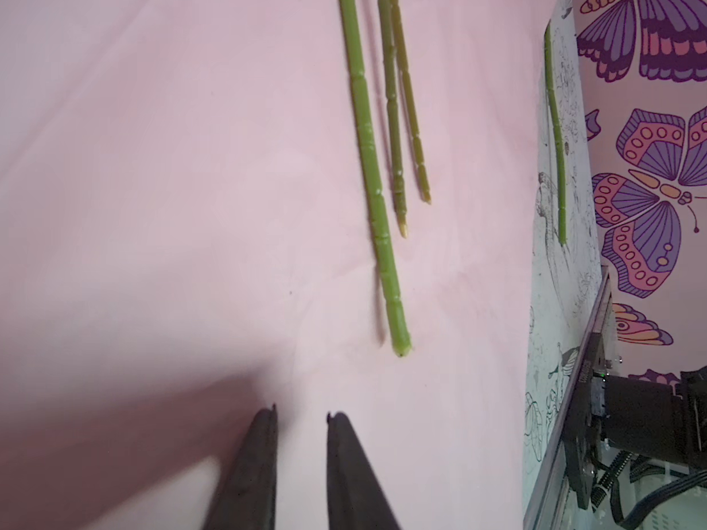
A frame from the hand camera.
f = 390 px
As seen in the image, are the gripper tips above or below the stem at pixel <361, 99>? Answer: below
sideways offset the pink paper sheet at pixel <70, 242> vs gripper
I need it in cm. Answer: 3.8 cm left
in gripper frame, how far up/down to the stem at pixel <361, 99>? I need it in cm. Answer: 6.2 cm up
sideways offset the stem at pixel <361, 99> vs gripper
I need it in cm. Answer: 2.2 cm right
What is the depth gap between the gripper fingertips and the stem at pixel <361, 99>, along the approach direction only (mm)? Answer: 68 mm
